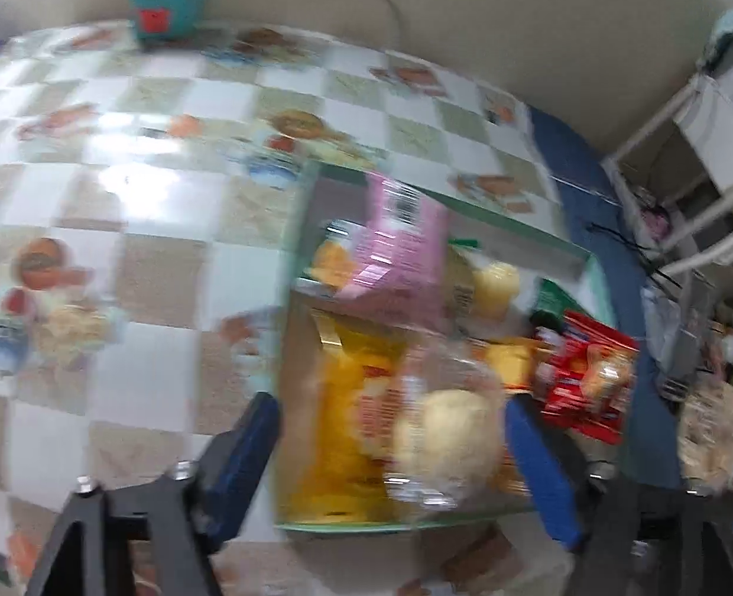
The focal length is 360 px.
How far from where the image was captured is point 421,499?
15.2 cm

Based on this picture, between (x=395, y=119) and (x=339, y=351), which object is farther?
(x=395, y=119)

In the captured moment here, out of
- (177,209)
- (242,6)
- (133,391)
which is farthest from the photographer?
(242,6)

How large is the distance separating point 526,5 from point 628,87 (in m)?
0.252

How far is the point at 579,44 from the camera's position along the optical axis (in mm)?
371

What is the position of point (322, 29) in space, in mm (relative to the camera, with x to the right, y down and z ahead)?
(-63, -349, 376)

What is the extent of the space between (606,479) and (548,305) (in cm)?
22.6

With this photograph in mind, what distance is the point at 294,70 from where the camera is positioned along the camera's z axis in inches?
12.92

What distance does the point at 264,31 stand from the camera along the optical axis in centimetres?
34.3

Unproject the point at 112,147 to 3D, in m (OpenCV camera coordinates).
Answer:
(-0.211, -0.123, 0.226)

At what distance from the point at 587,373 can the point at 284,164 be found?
0.920 ft

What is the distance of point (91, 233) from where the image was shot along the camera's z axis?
198 mm

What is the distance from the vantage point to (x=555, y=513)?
67 millimetres

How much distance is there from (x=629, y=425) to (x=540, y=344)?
203 mm

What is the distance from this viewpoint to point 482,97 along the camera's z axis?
0.416 m

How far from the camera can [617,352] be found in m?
0.214

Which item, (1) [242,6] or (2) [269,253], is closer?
(2) [269,253]

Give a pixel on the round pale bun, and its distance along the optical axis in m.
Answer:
(445, 444), 0.158 m
